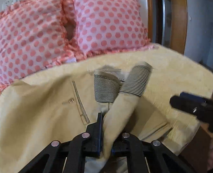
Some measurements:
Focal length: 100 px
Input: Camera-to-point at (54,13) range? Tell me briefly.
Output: Close to 295 millimeters.
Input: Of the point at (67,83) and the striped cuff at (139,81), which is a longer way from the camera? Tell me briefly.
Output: It's the point at (67,83).
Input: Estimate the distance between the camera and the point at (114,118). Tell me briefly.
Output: Estimated at 84 millimeters.
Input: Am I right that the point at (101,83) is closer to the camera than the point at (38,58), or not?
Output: Yes.
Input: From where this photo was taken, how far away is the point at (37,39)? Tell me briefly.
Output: Approximately 288 millimeters.
